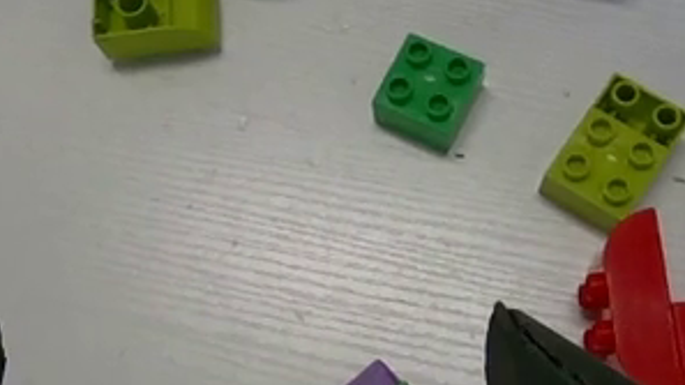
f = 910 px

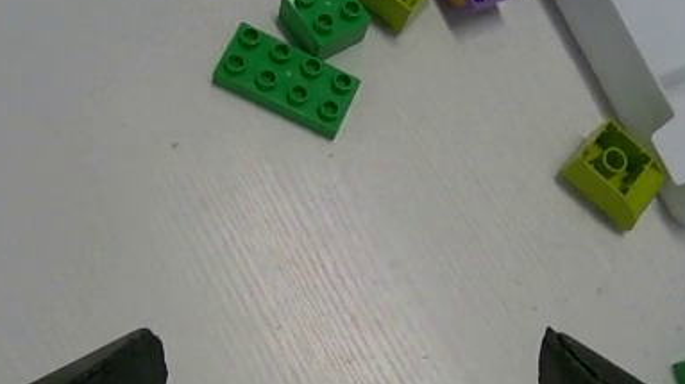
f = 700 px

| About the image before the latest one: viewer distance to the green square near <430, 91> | 13.1 inches. |
